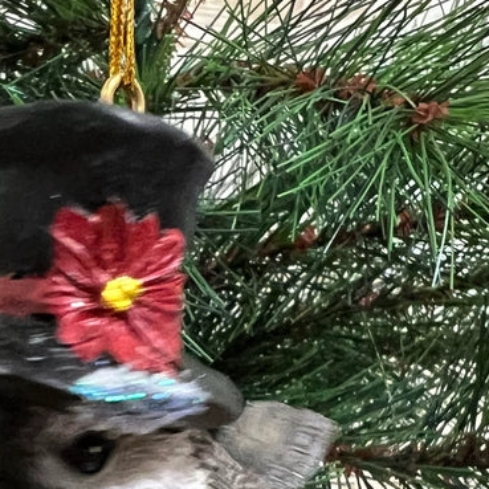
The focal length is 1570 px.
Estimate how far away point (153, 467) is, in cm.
21.3
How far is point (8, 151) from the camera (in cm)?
20.6
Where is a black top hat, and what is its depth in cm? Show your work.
Location: (84, 265)
Opposite edges: (60, 101), (110, 424)
Apparent span = sqrt((110 - 60)**2 + (424 - 101)**2) = 327 px
Physical span ~ 4.3 cm
Distance = focal length * physical span / apparent span = 1570 * 4.3 / 327 = 20.6 cm
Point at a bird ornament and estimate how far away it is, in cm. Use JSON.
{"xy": [110, 451], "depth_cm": 21.0}
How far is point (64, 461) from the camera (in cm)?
20.7
